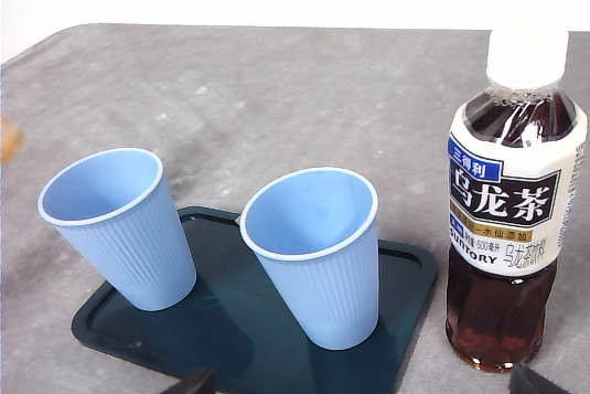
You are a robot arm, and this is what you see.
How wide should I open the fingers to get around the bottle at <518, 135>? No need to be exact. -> 5 centimeters
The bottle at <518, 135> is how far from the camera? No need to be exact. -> 20 centimeters
